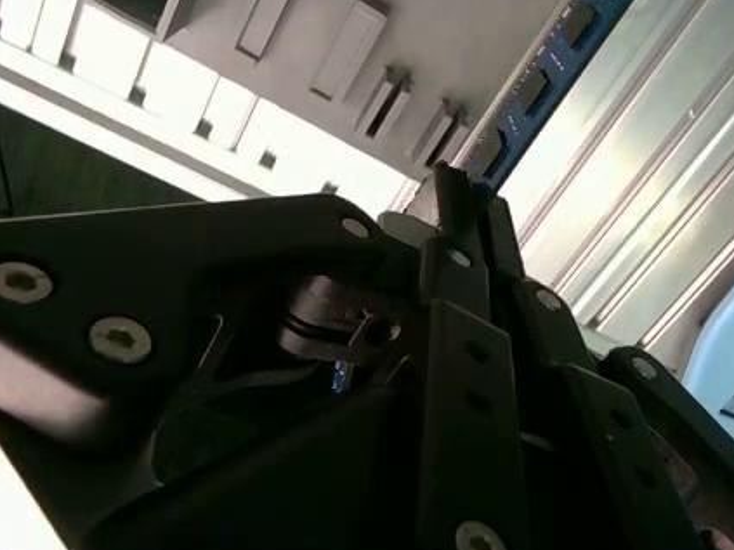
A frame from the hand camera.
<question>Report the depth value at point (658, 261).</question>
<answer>42.5 centimetres</answer>
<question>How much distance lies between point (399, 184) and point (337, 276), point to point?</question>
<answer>30.7 centimetres</answer>
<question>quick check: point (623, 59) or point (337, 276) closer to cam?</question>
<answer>point (337, 276)</answer>
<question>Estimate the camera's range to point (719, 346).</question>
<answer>41.4 centimetres</answer>
